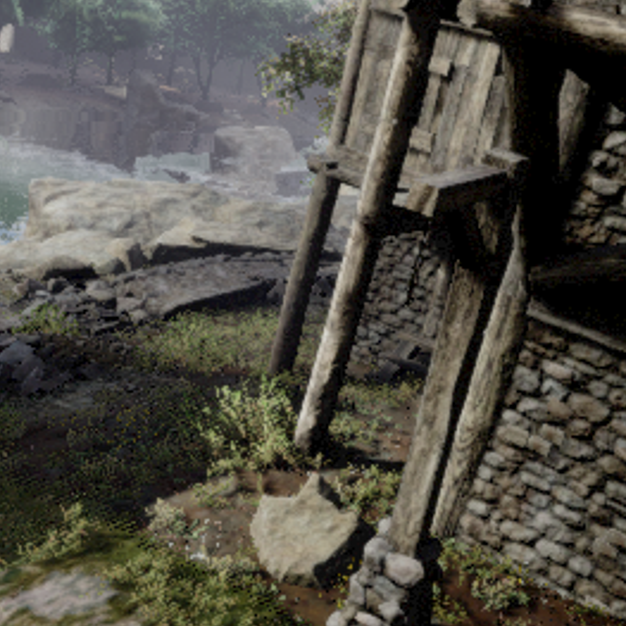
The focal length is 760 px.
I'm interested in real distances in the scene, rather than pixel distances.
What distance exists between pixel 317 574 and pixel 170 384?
5.68 meters

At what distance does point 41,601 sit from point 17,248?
15849mm

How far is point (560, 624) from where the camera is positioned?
7997mm

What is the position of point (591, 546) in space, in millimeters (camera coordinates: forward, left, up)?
(8152, -2995, -2445)

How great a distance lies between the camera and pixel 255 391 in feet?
42.6

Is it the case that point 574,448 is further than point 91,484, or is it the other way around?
point 91,484

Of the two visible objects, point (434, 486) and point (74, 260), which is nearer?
point (434, 486)

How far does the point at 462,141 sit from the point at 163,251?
13643 mm

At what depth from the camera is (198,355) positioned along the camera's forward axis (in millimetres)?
14542

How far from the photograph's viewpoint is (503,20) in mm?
5479

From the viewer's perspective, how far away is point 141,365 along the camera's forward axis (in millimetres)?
14139

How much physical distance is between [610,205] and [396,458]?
5267mm

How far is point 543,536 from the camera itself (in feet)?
27.8

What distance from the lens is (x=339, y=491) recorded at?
32.5 feet

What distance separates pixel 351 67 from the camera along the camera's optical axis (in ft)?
39.4

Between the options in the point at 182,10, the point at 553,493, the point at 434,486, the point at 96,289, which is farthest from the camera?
the point at 182,10

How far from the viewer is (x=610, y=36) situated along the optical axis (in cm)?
501

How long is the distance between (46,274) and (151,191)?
27.8 ft

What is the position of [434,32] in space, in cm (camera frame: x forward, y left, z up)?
(847, -143, 328)

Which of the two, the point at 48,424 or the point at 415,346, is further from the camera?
the point at 415,346

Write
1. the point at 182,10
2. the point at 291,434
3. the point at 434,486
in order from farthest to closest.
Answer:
the point at 182,10, the point at 291,434, the point at 434,486

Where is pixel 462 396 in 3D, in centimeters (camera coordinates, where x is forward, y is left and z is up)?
(637, -128, -67)

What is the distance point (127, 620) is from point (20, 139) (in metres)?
41.3
